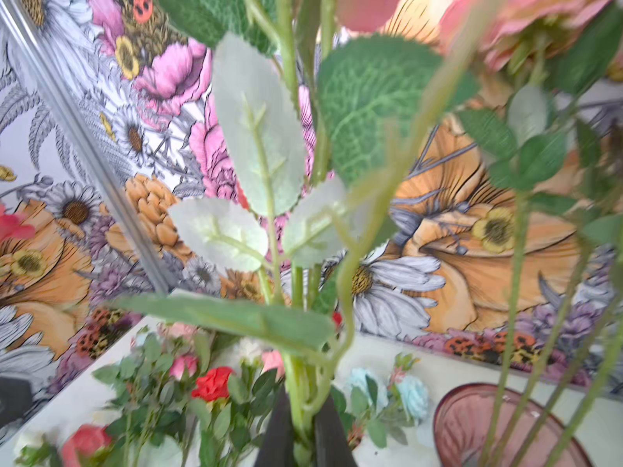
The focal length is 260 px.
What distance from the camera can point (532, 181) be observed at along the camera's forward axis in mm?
197

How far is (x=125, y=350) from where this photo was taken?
62.9 cm

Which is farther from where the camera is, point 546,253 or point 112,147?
point 112,147

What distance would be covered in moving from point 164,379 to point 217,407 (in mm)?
145

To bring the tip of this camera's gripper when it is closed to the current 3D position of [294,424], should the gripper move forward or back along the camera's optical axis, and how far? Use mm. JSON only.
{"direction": "back", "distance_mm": 20}

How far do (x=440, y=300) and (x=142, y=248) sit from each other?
0.80m

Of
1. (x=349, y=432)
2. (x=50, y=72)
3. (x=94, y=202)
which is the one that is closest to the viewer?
(x=349, y=432)

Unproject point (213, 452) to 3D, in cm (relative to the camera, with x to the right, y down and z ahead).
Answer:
(-15.7, 32.6, 39.8)

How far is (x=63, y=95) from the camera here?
584mm

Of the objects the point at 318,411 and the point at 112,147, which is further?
the point at 112,147

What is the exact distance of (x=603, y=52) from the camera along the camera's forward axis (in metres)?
0.19

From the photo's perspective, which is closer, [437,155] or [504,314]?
[437,155]

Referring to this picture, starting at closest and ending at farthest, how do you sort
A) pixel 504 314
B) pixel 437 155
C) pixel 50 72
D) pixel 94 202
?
pixel 437 155 → pixel 504 314 → pixel 50 72 → pixel 94 202

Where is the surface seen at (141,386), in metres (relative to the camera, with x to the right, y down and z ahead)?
(-0.339, 0.285, 0.497)

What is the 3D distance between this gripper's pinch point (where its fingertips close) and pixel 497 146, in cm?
20.4

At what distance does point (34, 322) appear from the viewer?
566 millimetres

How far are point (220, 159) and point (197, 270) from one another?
0.37 metres

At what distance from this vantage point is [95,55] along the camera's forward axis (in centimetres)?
50.7

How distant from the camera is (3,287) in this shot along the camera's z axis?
0.53 metres

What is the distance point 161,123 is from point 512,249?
648 mm

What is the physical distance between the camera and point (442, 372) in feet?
1.55

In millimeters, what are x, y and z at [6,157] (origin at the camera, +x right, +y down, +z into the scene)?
(-634, -147, 525)

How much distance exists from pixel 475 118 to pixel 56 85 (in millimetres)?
816

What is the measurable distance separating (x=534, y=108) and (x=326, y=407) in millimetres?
241

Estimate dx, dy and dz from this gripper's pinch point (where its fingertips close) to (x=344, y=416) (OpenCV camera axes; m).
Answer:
(0.054, 0.212, 0.305)

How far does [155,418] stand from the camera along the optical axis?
1.500ft

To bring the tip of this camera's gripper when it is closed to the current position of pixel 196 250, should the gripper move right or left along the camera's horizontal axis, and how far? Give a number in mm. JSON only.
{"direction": "left", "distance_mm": 35}
